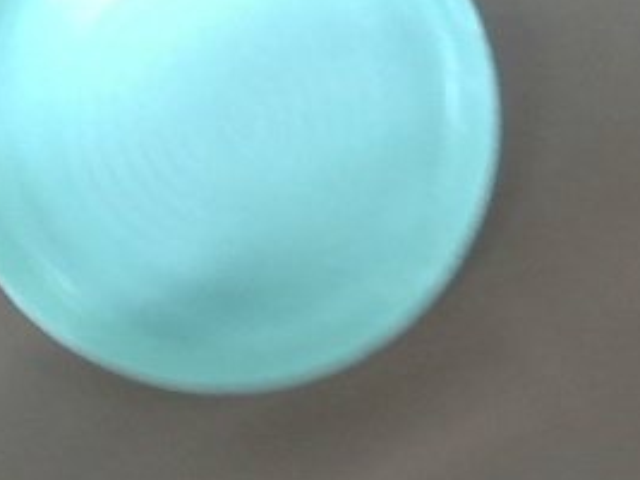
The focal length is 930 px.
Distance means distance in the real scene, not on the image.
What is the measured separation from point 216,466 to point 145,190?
0.376 ft

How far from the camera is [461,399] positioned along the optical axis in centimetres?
36.4

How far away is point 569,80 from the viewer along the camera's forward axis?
33.0cm

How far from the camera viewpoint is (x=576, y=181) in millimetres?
341

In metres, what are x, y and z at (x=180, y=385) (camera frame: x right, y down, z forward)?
(-0.052, 0.054, 0.347)

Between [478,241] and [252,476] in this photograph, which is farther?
[252,476]

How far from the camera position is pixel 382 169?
13.06 inches

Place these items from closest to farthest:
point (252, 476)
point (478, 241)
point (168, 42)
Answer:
1. point (168, 42)
2. point (478, 241)
3. point (252, 476)

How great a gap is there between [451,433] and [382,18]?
0.164 m

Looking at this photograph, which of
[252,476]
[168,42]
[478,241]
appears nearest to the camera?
[168,42]

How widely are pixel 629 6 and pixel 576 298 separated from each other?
0.110 metres

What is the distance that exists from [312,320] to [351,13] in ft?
0.366

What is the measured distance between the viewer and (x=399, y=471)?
0.372 metres

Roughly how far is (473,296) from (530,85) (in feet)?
0.267

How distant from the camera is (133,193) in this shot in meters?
0.328

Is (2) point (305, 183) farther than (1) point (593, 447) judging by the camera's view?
No

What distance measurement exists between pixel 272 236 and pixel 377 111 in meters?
0.058

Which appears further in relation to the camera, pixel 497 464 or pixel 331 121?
pixel 497 464

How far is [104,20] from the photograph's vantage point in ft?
1.020

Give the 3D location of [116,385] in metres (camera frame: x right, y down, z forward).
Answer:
(-0.077, 0.055, 0.354)

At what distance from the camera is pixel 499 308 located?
0.354 meters

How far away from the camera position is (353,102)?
0.324m

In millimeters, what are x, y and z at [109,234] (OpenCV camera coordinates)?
(-75, -2, 331)
